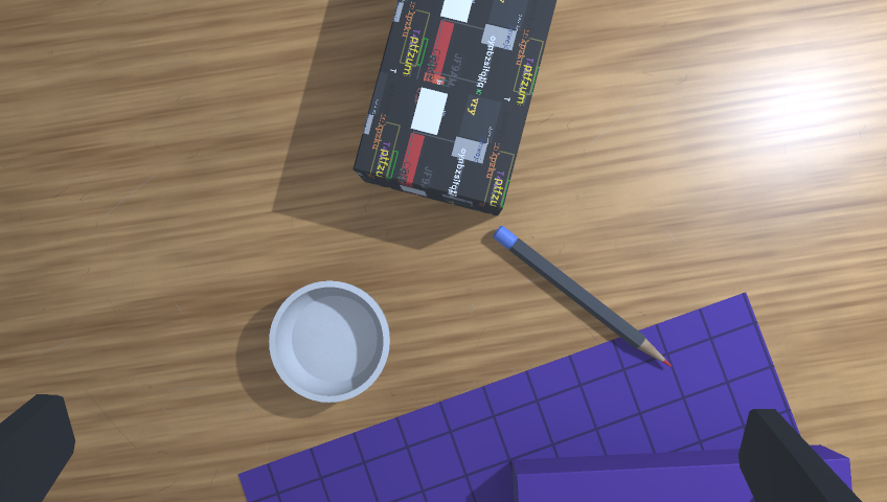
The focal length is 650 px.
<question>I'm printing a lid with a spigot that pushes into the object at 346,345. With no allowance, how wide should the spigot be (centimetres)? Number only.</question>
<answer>5.6</answer>
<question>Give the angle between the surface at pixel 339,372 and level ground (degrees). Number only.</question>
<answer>0</answer>
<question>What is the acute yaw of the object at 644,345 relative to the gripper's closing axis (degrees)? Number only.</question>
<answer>37</answer>
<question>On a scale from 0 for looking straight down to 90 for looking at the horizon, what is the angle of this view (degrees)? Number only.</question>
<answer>3</answer>
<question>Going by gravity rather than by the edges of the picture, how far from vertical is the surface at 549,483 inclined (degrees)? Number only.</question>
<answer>90</answer>
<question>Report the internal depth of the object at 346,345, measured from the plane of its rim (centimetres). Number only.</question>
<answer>1.4</answer>
